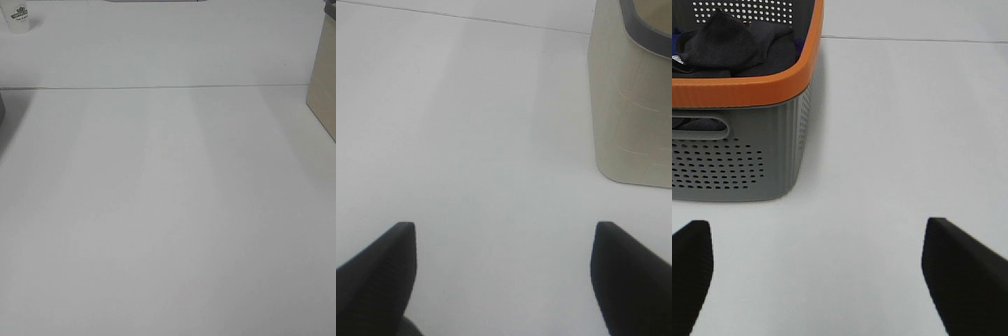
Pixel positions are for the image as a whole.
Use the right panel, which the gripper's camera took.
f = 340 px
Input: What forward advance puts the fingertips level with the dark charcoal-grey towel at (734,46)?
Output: Roughly 0.363 meters ahead of the tips.
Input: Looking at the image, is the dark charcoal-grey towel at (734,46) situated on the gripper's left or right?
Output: Pretty sure it's left.
